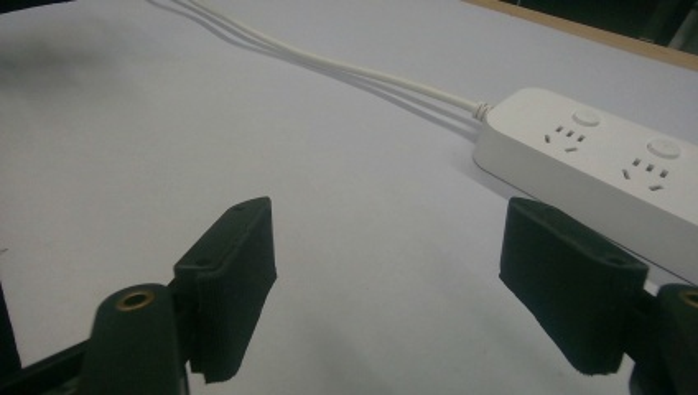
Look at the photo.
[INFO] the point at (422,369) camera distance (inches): 5.7
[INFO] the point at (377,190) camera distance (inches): 8.5
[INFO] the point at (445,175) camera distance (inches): 8.9
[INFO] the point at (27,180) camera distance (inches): 8.8
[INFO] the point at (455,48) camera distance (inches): 13.9
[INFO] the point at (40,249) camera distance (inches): 7.3
